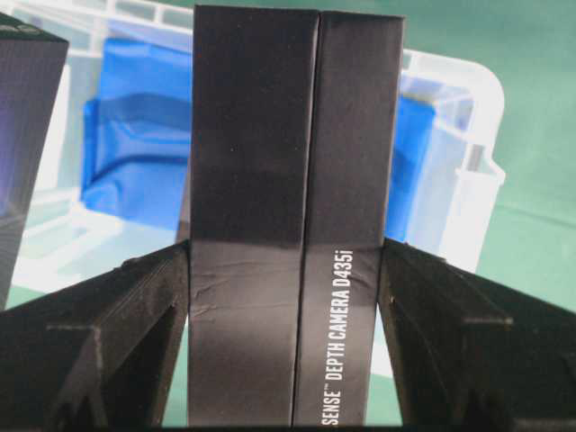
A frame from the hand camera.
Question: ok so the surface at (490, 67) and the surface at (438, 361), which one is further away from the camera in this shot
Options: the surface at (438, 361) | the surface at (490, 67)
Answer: the surface at (490, 67)

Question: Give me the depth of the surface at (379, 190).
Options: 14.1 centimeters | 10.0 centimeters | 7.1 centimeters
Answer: 14.1 centimeters

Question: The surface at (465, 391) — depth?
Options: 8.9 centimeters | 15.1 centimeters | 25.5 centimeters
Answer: 8.9 centimeters

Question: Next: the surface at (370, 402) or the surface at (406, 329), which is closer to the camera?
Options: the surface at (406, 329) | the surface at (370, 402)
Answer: the surface at (406, 329)

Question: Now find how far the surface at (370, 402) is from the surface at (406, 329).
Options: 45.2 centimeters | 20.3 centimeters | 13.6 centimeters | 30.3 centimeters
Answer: 45.2 centimeters

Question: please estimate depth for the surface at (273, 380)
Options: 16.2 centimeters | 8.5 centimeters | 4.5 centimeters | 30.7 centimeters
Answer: 16.2 centimeters

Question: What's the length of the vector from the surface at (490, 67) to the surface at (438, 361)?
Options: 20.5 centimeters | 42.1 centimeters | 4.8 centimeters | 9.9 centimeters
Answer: 42.1 centimeters

